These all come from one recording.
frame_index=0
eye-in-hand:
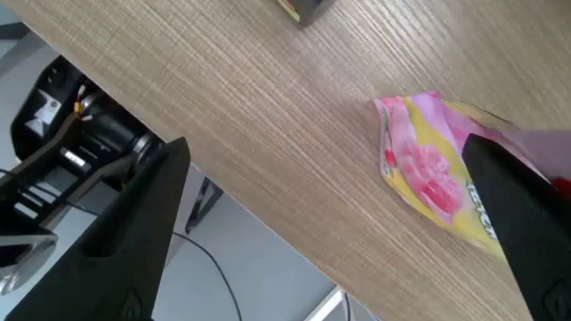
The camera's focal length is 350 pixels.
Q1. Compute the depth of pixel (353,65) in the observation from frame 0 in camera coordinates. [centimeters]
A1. 25.9 centimeters.

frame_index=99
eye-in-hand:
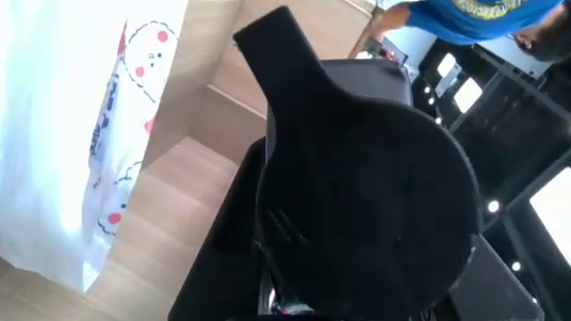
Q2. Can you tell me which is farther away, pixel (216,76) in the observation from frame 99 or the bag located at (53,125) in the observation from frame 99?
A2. Pixel (216,76) in the observation from frame 99.

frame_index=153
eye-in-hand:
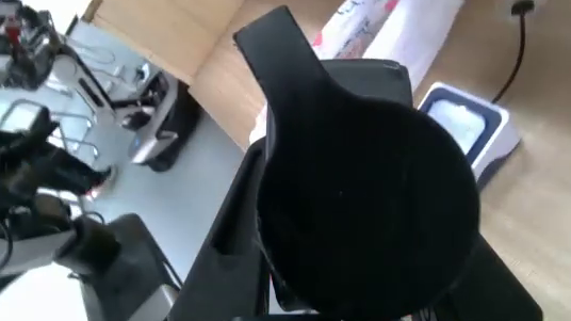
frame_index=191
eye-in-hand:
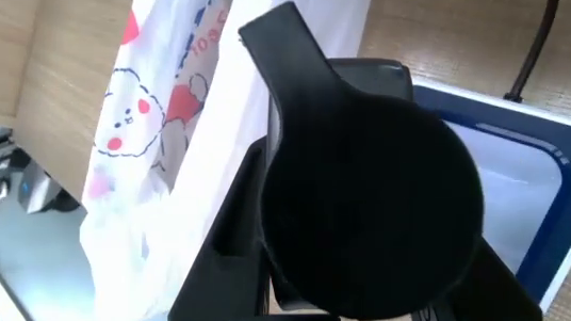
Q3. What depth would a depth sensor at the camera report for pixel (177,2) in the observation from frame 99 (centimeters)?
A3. 34.8 centimeters.

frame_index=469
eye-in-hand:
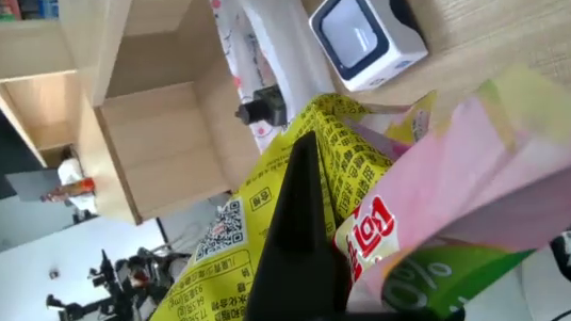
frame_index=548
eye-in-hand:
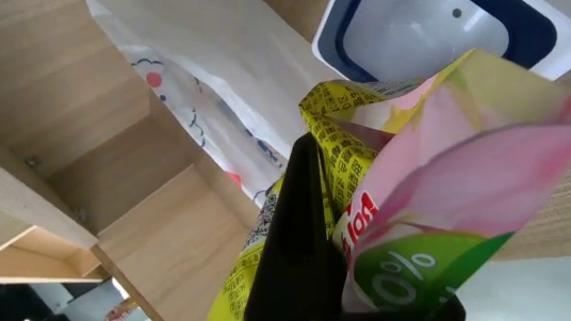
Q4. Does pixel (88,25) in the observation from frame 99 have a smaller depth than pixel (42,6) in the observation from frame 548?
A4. Yes.

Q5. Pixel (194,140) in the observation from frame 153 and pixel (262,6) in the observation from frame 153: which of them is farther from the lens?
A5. Pixel (194,140) in the observation from frame 153.

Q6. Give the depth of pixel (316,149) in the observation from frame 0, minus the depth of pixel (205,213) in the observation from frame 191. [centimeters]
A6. 6.8 centimeters.

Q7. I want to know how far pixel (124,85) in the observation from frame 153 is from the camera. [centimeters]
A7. 235.5 centimeters.

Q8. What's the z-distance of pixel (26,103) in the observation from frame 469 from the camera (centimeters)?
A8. 128.6 centimeters.

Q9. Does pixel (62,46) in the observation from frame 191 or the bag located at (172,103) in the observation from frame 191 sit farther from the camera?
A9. Pixel (62,46) in the observation from frame 191.

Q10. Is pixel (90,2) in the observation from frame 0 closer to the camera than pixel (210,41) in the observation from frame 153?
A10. Yes.

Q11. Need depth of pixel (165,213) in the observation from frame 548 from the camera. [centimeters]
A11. 72.1 centimeters.

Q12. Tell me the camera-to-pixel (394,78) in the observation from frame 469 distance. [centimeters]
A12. 43.5 centimeters.

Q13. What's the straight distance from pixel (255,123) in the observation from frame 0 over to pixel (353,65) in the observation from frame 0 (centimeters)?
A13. 8.6 centimeters.

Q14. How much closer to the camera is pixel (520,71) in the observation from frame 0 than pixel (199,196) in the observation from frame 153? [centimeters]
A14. 160.0 centimeters.

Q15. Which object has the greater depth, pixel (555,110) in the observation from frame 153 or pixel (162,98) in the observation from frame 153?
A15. Pixel (162,98) in the observation from frame 153.

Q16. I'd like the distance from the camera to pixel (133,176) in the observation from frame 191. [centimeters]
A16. 30.9 centimeters.

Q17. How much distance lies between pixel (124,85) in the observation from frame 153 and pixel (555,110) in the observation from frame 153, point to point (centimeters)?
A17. 245.6 centimeters.

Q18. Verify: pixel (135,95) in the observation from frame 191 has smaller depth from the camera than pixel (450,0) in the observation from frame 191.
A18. No.

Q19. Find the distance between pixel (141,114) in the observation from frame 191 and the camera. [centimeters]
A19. 28.0 centimeters.

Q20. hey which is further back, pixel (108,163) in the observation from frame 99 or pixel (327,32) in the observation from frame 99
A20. Pixel (327,32) in the observation from frame 99.

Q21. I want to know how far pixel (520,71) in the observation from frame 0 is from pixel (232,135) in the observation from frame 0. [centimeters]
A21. 22.8 centimeters.

